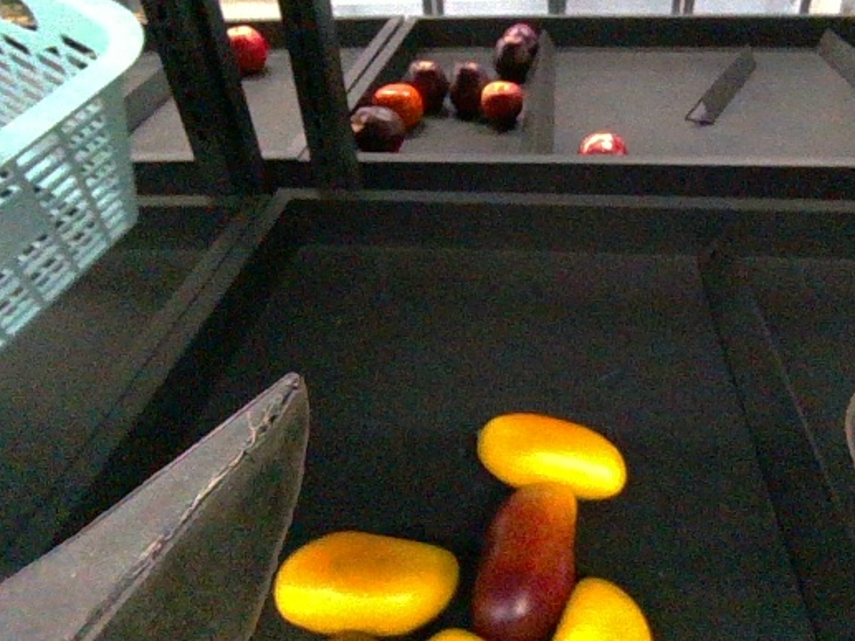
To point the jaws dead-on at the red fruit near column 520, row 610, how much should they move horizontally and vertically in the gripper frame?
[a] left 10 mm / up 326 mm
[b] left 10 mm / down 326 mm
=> b
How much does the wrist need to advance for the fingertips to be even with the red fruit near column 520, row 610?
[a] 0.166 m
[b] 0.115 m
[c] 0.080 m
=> a
